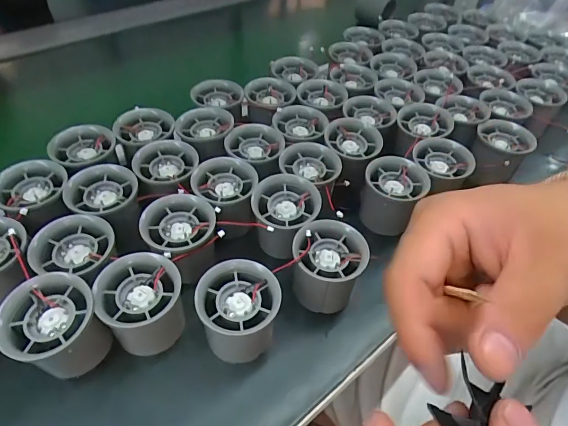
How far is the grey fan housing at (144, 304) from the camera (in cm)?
28.5
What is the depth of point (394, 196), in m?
0.344
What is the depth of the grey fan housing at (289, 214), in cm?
34.2
